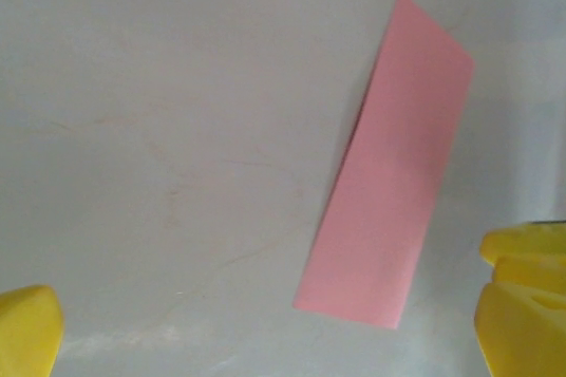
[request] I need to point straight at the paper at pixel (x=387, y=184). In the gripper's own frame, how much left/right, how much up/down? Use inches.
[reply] right 3.0, down 2.3
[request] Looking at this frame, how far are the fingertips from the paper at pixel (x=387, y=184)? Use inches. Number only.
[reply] 7.3
